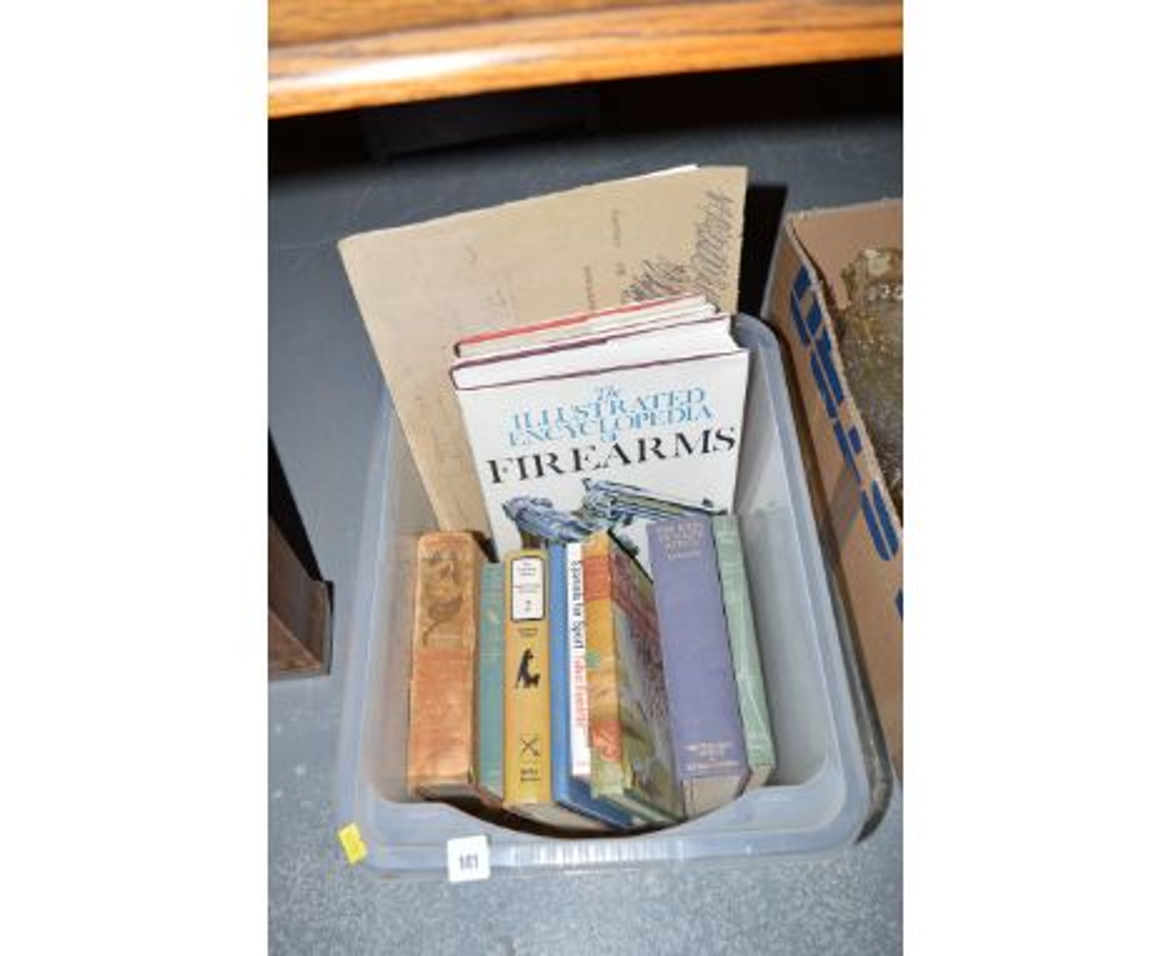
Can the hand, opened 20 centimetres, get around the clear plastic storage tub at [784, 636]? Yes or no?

No

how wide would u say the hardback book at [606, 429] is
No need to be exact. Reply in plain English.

Width-wise, the hardback book at [606, 429] comes in at 21 centimetres.

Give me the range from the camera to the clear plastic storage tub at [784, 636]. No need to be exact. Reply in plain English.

From the lens, the clear plastic storage tub at [784, 636] is about 90 centimetres away.

